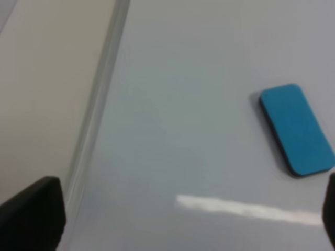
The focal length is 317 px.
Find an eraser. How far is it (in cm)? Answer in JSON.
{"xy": [296, 129], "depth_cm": 37.2}
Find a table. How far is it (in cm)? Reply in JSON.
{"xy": [47, 78], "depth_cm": 45.9}
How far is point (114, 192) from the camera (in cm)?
36.7
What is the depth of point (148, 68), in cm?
44.6
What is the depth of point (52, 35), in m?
0.494
